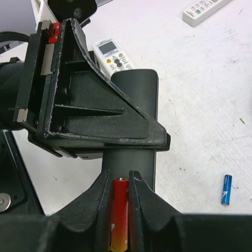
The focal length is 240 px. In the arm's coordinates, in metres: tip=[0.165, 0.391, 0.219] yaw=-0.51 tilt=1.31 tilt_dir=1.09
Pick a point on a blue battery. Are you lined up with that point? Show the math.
Blue battery: pixel (226, 189)
Where the gripper would land if lowered straight down: (120, 176)
Gap right in the picture ≈ 0.126 m
Gap up in the picture ≈ 0.044 m (as if seen from straight overhead; perspective puts the point's pixel below the landing spot)
Picture right, in the arm's axes = (cos(yaw), sin(yaw)) = (cos(-0.51), sin(-0.51)) = (0.873, -0.488)
Picture up, in the arm's axes = (-sin(yaw), cos(yaw)) = (0.488, 0.873)
Move = gap right * picture right + gap up * picture up = 0.126 * (0.873, -0.488) + 0.044 * (0.488, 0.873) = (0.131, -0.023) m
Goal = tip + move = (0.165, 0.391) + (0.131, -0.023) = (0.296, 0.368) m
Distance to move = sqrt(0.131^2 + (-0.023)^2) = 0.133 m
Lined up (within 0.02 m)? 0.133 >= 0.02, so no
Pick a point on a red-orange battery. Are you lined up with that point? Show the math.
Red-orange battery: pixel (119, 214)
Where the gripper would land if lowered straight down: (120, 176)
Gap right in the picture ≈ 0.000 m
Gap up in the picture ≈ -0.023 m
Picture right, in the arm's axes = (cos(yaw), sin(yaw)) = (cos(-0.51), sin(-0.51)) = (0.873, -0.488)
Picture up, in the arm's axes = (-sin(yaw), cos(yaw)) = (0.488, 0.873)
Move = gap right * picture right + gap up * picture up = 0.000 * (0.873, -0.488) + (-0.023) * (0.488, 0.873) = (-0.011, -0.020) m
Goal = tip + move = (0.165, 0.391) + (-0.011, -0.020) = (0.154, 0.371) m
Distance to move = sqrt((-0.011)^2 + (-0.020)^2) = 0.023 m
Lined up (within 0.02 m)? 0.023 >= 0.02, so no
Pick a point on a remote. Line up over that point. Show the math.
Remote: pixel (141, 87)
Where the gripper would land if lowered straight down: (120, 176)
Gap right in the picture ≈ 0.015 m
Gap up in the picture ≈ 0.073 m
Picture right, in the arm's axes = (cos(yaw), sin(yaw)) = (cos(-0.51), sin(-0.51)) = (0.873, -0.488)
Picture up, in the arm's axes = (-sin(yaw), cos(yaw)) = (0.488, 0.873)
Move = gap right * picture right + gap up * picture up = 0.015 * (0.873, -0.488) + 0.073 * (0.488, 0.873) = (0.049, 0.056) m
Goal = tip + move = (0.165, 0.391) + (0.049, 0.056) = (0.214, 0.447) m
Distance to move = sqrt(0.049^2 + 0.056^2) = 0.074 m
Already lined up (within 0.02 m)? 0.074 >= 0.02, so no
